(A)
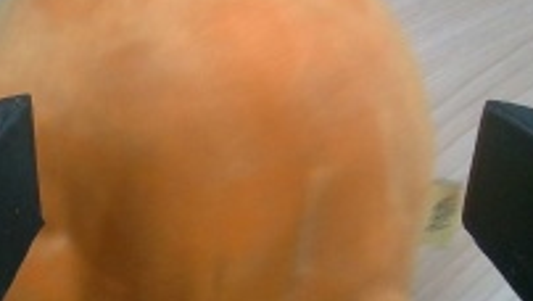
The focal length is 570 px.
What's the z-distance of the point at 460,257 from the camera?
Somewhere near 208 mm.
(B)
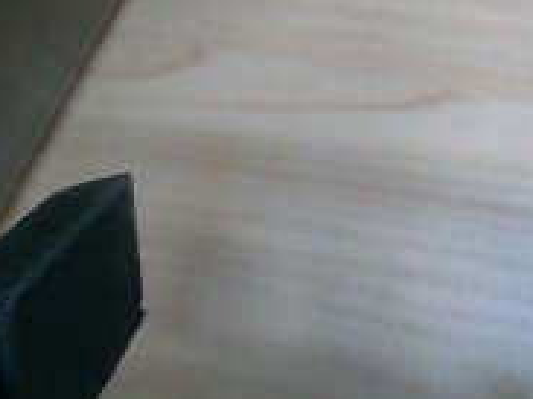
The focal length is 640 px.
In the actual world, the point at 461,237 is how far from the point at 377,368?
Estimated: 34 mm.
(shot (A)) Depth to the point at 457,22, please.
261 mm, roughly.
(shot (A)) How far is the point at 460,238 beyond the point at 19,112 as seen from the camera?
Estimated 121 mm.
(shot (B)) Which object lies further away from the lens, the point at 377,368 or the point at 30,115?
The point at 30,115 is deeper.
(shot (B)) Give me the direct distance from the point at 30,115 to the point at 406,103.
My estimate is 88 mm.
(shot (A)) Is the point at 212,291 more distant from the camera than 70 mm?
yep
